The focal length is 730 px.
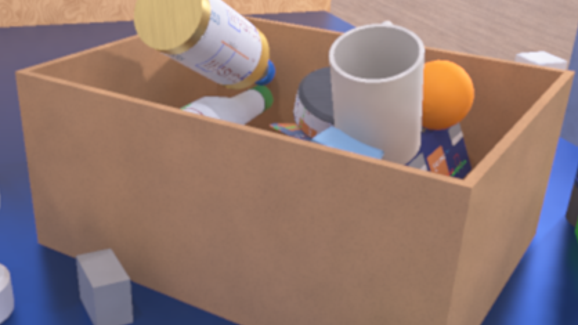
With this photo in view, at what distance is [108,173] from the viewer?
61.0 centimetres

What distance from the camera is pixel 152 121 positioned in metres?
0.565

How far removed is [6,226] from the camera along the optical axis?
722mm

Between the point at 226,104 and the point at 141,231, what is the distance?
18.9 cm

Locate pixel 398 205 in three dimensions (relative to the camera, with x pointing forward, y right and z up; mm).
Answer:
(480, 71, -28)

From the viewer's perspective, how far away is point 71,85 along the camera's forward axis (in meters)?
0.600

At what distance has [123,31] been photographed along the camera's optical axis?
4.791 ft

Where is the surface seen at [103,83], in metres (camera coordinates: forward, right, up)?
(0.715, -0.182, 0.077)

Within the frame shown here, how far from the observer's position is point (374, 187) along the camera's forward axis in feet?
1.590

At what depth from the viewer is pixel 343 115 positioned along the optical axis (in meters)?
0.566

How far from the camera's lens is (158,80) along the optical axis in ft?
2.594
